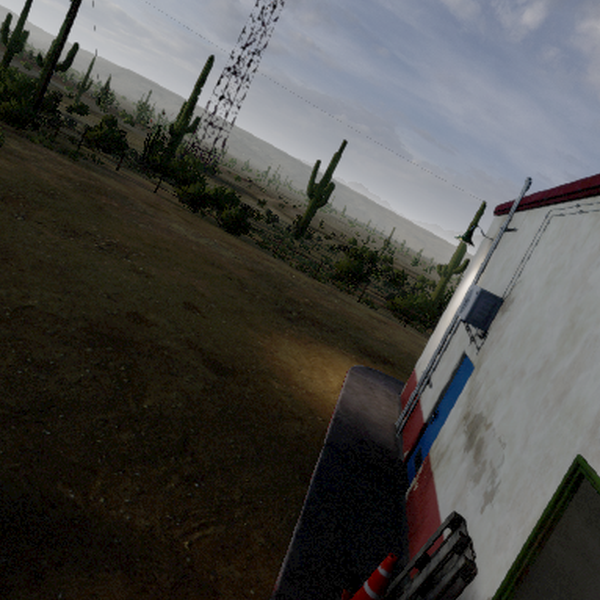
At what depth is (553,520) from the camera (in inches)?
137

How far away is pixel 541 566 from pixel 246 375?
6284 mm

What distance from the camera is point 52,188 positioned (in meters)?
16.2

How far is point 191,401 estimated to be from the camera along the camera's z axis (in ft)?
24.0

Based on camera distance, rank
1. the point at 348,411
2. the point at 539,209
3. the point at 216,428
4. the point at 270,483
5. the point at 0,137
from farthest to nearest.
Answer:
the point at 0,137 → the point at 348,411 → the point at 539,209 → the point at 216,428 → the point at 270,483

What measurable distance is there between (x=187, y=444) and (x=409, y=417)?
4969mm

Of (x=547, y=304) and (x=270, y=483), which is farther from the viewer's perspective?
(x=270, y=483)

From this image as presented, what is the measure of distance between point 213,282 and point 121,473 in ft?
29.7

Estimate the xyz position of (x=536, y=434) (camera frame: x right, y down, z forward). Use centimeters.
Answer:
(207, 117, 426)

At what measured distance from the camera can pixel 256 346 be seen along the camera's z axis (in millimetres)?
10688

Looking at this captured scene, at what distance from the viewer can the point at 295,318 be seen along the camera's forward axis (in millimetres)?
14641

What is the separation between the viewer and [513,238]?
8477 mm

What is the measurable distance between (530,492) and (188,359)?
5.95 meters

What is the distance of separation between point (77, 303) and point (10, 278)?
41.8 inches

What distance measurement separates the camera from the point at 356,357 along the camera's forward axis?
13.6 meters

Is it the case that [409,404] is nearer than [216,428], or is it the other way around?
[216,428]

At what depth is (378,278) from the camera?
158 ft

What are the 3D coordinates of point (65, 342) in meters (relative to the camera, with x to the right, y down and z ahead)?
(-3.24, 0.57, 7.34)

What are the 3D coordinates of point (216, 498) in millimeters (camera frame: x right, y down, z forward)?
(-859, 2119, 5567)

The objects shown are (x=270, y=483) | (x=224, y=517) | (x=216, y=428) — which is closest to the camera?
(x=224, y=517)

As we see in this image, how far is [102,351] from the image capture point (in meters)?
7.58

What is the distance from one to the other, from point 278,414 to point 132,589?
4304 mm
